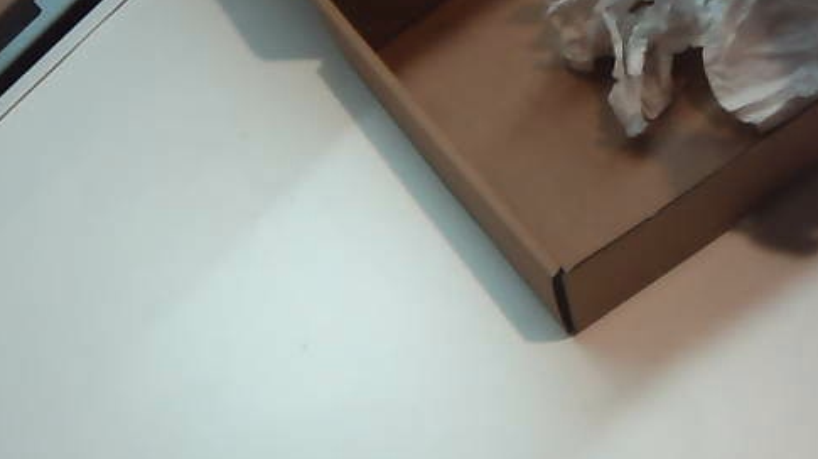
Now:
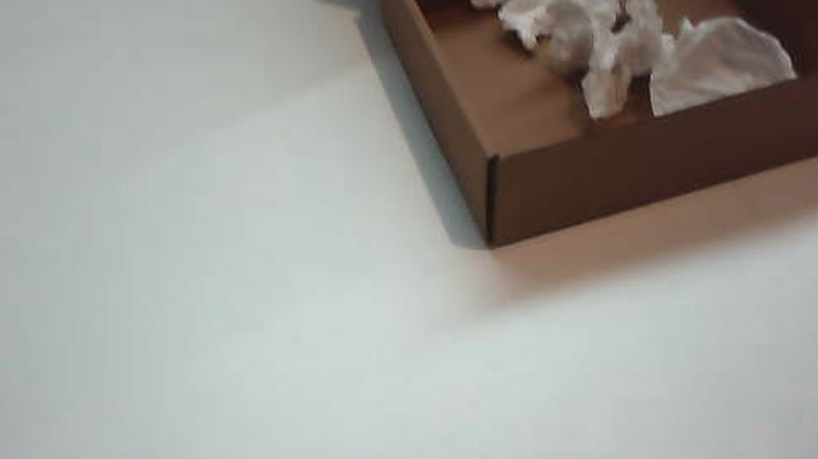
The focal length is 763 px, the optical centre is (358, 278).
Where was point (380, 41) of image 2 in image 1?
[355, 91]
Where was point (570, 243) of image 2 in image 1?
[666, 300]
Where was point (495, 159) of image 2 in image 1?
[559, 274]
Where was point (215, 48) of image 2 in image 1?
[175, 159]
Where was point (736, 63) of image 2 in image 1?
[803, 10]
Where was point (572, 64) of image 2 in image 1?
[593, 60]
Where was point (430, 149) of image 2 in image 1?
[459, 219]
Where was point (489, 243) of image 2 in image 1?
[570, 331]
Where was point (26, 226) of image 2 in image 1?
[51, 451]
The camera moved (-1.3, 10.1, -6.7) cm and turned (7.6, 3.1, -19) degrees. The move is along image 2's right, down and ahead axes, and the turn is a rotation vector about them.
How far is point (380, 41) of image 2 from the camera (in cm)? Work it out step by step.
In image 1: (355, 91)
Lens distortion: small
Corrected for the turn = (355, 91) rotated by (-7.6, -3.1, 19) degrees = (358, 196)
Disparity in y = 196 − 41 = 155 px
Pixels from centre = 196 − 278 = -82 px
Depth = (focal length × move down − pixels from centre × move ahead) / disparity = (763 × 10.1 − (-82) × (-6.7)) / 155 = (7706.3 − 549.4) / 155 = 7156.9 / 155 = 46.2 cm
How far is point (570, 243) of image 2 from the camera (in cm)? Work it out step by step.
In image 1: (666, 300)
Lens distortion: small
Corrected for the turn = (666, 300) rotated by (-7.6, -3.1, 19) degrees = (585, 492)
Disparity in y = 492 − 243 = 249 px
Pixels from centre = 492 − 278 = 214 px
Depth = (focal length × move down − pixels from centre × move ahead) / disparity = (763 × 10.1 − 214 × (-6.7)) / 249 = (7706.3 − (-1433.8)) / 249 = 9140.1 / 249 = 36.7 cm
